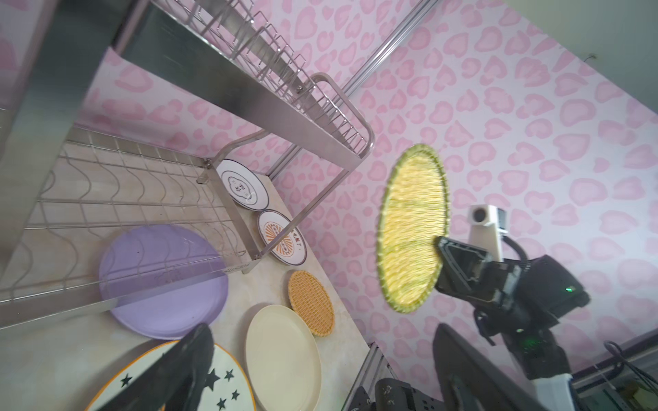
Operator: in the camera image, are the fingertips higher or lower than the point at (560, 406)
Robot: The fingertips are higher in the camera image.
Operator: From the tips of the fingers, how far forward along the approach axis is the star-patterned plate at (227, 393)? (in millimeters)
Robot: 134 millimeters more.
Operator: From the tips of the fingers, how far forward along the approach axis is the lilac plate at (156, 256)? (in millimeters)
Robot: 260 millimeters more.
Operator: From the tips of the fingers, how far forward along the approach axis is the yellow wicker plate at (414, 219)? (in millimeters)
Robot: 181 millimeters more.
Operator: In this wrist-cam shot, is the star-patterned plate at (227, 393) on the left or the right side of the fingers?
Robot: Should be left.
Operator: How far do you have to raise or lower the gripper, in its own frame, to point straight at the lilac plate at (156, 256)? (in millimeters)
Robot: The gripper's vertical error to the lilac plate at (156, 256), expressed in its own frame, is 163 millimeters down.
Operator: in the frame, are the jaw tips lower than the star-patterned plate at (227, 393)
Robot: No.
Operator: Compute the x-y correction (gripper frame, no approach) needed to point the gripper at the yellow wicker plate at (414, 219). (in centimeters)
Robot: The gripper should go 11.8 centimeters right and 5.2 centimeters down.
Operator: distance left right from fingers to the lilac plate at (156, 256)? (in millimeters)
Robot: It comes to 278 millimeters left.
